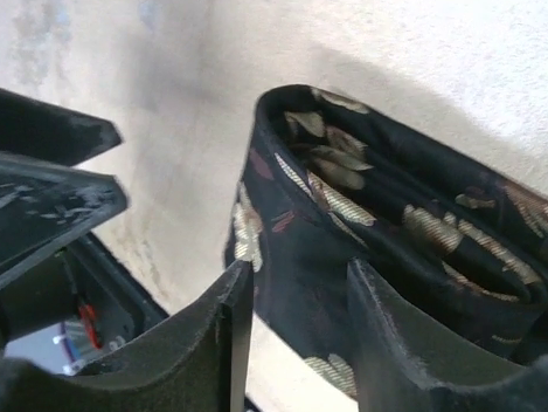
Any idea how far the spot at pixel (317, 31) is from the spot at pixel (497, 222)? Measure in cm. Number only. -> 9.5
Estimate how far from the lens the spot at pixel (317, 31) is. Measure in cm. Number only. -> 18.9
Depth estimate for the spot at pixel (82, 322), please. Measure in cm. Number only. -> 42.2
